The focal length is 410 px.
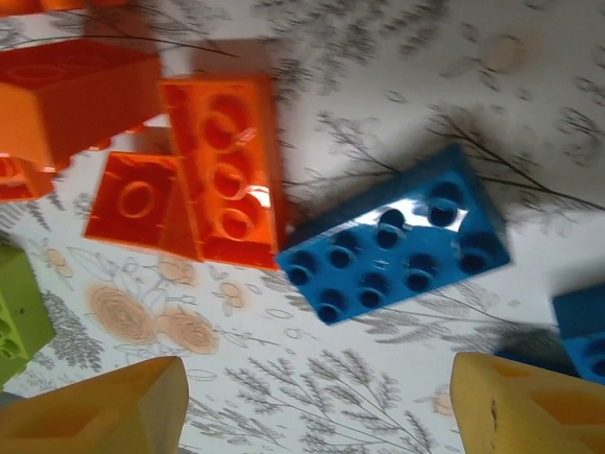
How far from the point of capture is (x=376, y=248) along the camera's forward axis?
116 millimetres

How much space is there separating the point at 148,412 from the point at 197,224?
0.076 metres

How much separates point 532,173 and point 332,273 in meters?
0.064

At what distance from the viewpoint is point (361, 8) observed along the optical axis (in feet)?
0.338

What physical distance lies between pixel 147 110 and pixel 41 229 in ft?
0.355

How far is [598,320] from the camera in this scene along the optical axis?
0.110m

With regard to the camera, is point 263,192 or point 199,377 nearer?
point 263,192

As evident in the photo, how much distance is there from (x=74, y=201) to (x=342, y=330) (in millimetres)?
128

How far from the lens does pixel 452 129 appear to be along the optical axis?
0.111 metres

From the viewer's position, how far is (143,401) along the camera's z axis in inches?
2.92

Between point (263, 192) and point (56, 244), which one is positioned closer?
point (263, 192)

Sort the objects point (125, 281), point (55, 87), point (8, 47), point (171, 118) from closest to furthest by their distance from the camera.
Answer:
point (55, 87), point (171, 118), point (8, 47), point (125, 281)

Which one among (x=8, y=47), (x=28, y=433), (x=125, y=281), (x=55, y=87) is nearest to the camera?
(x=28, y=433)

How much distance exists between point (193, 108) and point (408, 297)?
8.7 centimetres

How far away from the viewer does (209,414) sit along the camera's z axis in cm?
23.5

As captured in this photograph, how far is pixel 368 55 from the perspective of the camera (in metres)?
0.108

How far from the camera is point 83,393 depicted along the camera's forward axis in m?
0.074

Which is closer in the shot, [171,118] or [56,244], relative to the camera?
[171,118]

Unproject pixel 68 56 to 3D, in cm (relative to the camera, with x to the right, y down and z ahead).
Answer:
(-6.8, -4.9, 11.8)

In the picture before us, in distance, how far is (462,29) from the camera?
0.098 meters

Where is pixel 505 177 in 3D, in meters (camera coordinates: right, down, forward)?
(0.057, -0.014, 0.112)

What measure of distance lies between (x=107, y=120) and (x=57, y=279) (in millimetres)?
135

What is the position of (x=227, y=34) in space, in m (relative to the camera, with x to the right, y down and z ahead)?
(-0.022, -0.056, 0.118)
